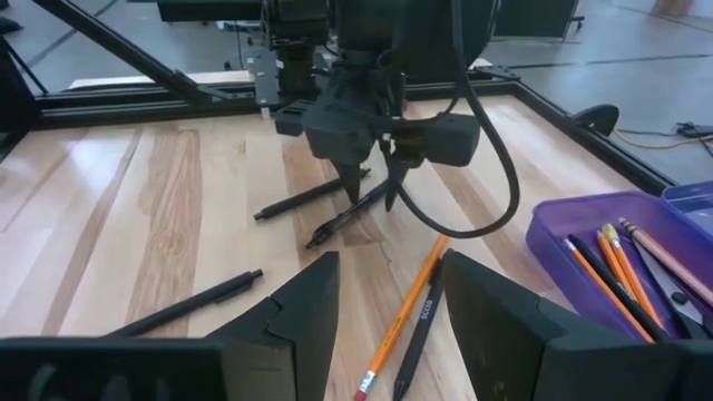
the black pen at <407, 369> L-R distance from jaws: Right: 2.2 centimetres
fingertip-to-orange pencil at <377, 363> distance: 16.3 centimetres
TCP approach distance the black pen at <407, 369>: 9.3 centimetres
